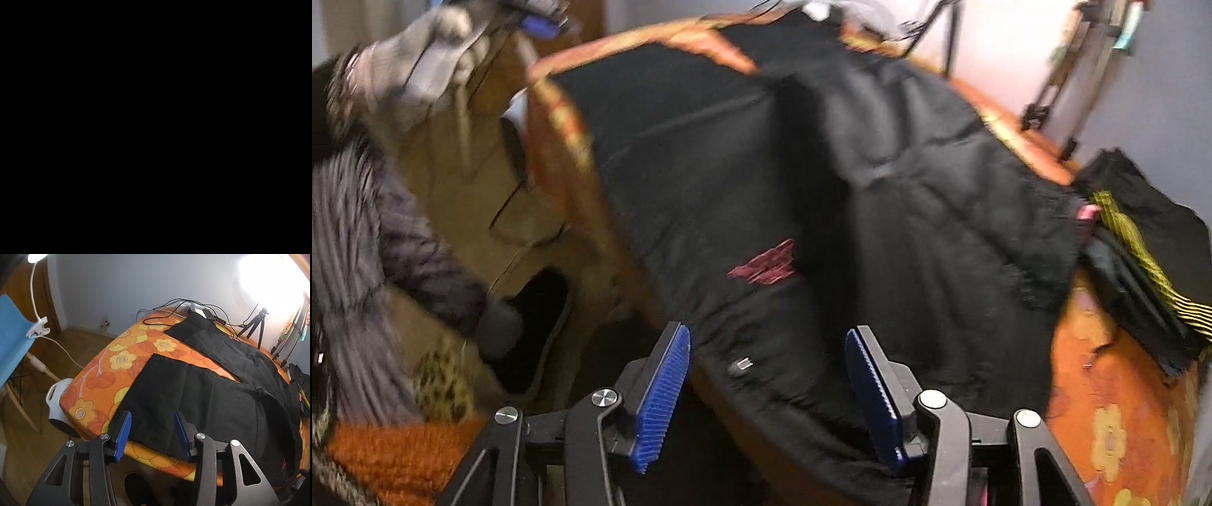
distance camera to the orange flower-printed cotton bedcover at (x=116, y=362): 0.27 metres.
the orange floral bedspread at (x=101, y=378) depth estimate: 0.24 metres.
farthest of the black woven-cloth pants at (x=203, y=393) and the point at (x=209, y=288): The point at (x=209, y=288).
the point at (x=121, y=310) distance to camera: 0.70 metres.
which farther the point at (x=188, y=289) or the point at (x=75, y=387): The point at (x=188, y=289).
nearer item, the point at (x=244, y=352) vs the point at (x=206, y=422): The point at (x=206, y=422).
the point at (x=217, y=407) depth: 0.20 metres.
